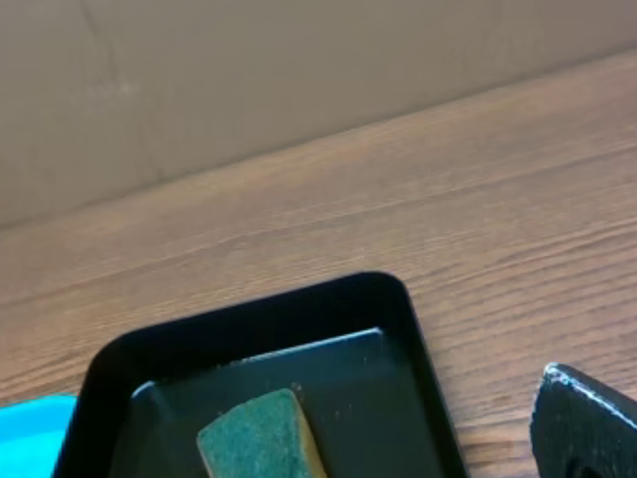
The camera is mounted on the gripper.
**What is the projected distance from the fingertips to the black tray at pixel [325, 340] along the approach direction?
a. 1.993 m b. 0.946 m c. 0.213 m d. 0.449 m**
c

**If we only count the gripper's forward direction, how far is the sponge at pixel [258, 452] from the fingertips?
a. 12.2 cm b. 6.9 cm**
a

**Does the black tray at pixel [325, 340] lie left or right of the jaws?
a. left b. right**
b

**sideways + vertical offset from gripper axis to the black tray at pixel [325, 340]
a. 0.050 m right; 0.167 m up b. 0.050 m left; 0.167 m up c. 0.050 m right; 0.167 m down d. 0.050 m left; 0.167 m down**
c

